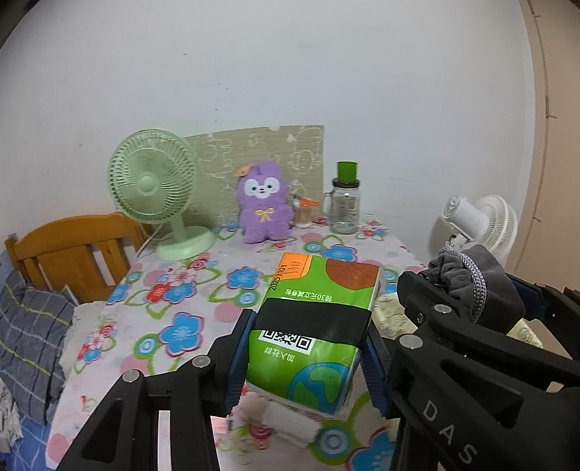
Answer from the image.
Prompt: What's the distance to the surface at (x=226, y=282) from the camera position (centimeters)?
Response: 47.3 centimeters

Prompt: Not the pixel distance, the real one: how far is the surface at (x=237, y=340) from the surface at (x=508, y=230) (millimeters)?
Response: 815 millimeters

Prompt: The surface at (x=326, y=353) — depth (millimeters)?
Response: 83 millimeters

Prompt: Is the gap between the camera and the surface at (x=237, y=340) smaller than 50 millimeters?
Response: no

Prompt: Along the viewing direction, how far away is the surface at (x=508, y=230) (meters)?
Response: 0.526 meters

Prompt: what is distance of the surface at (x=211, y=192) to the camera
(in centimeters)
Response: 69.2 centimeters

